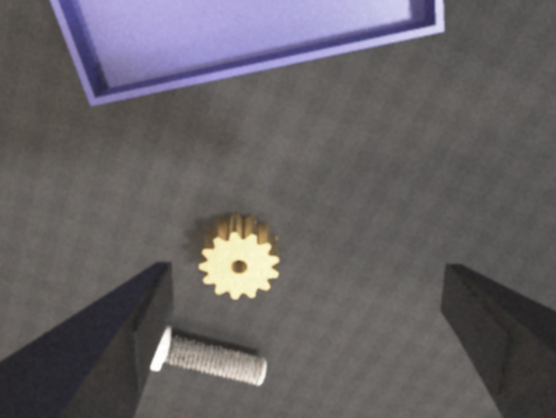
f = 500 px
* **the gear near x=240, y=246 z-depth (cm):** 24
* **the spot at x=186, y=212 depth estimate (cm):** 26
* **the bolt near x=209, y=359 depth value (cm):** 28
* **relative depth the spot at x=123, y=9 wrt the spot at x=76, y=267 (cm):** -6
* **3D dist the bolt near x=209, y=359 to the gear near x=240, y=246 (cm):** 8
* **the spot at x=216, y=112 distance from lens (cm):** 23
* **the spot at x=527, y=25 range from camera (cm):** 22
